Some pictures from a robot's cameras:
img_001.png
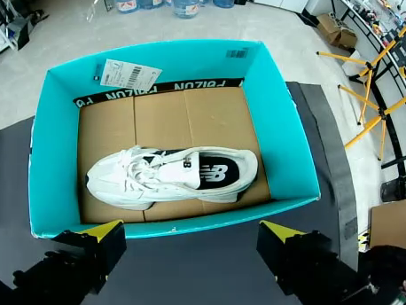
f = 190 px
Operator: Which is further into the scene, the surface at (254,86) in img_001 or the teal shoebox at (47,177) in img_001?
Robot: surface at (254,86) in img_001
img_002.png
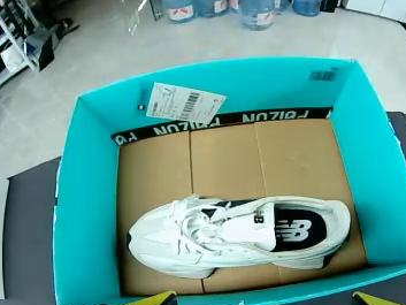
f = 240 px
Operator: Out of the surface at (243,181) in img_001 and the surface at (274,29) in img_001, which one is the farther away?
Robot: surface at (274,29) in img_001
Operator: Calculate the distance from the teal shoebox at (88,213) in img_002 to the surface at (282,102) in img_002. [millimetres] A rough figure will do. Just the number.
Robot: 334
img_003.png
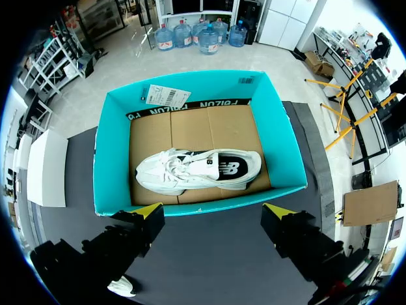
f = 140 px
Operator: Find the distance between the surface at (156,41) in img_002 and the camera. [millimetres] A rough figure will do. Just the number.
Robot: 1969
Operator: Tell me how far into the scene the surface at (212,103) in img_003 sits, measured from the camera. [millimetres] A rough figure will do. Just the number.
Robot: 395
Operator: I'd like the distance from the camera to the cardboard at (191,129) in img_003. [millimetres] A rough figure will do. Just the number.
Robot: 389
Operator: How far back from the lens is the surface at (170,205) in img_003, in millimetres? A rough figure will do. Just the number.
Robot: 314
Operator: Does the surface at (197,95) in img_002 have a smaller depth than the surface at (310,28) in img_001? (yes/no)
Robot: Yes.
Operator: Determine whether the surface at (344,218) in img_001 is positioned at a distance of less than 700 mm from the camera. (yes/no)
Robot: Yes.
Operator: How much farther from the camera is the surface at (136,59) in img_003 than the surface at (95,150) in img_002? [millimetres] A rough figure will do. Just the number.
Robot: 1313
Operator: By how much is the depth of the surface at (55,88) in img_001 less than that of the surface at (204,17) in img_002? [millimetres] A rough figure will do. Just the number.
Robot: 1802
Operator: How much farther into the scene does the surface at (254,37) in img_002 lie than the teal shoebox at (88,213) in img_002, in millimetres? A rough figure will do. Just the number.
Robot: 1481
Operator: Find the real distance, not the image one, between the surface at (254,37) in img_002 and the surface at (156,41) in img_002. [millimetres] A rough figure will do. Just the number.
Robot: 822
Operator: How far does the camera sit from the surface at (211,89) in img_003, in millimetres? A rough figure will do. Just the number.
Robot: 327
